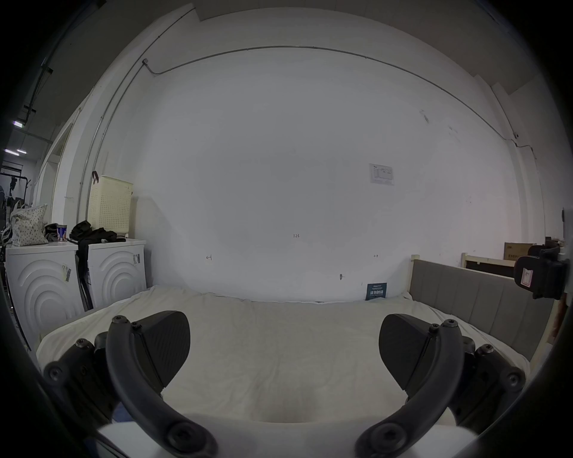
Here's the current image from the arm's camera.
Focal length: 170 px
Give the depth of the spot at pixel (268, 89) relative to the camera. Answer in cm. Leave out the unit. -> 119.0
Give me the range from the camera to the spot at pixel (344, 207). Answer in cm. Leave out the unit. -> 117.2
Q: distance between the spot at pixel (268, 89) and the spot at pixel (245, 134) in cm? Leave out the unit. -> 53.9
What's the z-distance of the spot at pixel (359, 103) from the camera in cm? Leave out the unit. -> 117.1
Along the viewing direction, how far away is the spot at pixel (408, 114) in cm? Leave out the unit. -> 115.7
